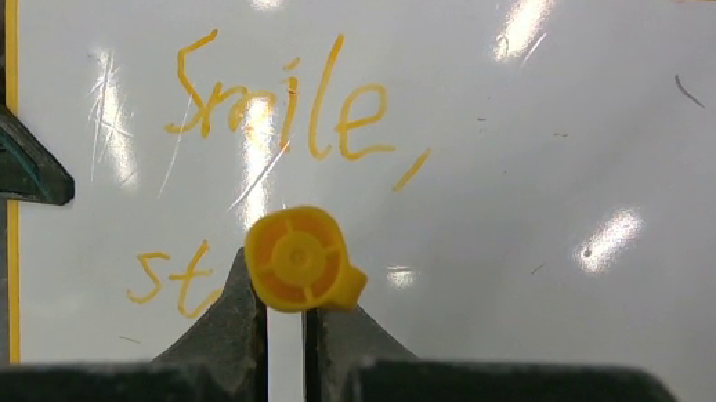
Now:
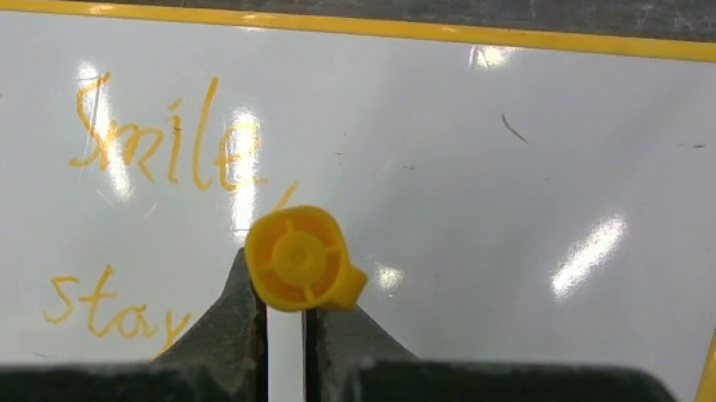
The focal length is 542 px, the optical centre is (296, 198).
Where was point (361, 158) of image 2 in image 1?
[506, 122]
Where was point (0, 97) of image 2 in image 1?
[88, 57]
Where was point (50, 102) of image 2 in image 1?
[146, 63]
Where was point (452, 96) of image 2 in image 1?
[618, 53]
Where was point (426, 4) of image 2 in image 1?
out of view
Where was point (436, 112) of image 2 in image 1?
[597, 72]
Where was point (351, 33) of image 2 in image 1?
out of view
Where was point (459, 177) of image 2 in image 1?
[620, 143]
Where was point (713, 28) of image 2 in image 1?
out of view
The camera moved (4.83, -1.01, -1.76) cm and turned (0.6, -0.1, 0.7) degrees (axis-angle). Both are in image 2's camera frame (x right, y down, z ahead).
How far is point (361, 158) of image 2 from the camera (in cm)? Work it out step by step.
Match in image 1: (506, 122)
Lens distortion: small
Without the rotation = (506, 122) rotated by (-0.6, 0.1, -0.7) degrees = (506, 125)
Parallax in x = 506 - 361 = 145 px
Pixels from centre = 506 - 296 = 210 px
Depth = (focal length × move right - pixels from centre × move ahead) / parallax = (542 × 4.83 - 210 × (-1.76)) / 145 = (2617.86 - (-369.6)) / 145 = 2987.46 / 145 = 20.6 cm
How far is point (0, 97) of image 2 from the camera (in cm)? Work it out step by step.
Match in image 1: (88, 57)
Lens distortion: small
Without the rotation = (88, 57) rotated by (-0.6, 0.1, -0.7) degrees = (88, 66)
Parallax in x = 88 - 0 = 88 px
Pixels from centre = 88 - 296 = -208 px
Depth = (focal length × move right - pixels from centre × move ahead) / parallax = (542 × 4.83 - (-208) × (-1.76)) / 88 = (2617.86 - 366.08) / 88 = 2251.78 / 88 = 25.6 cm
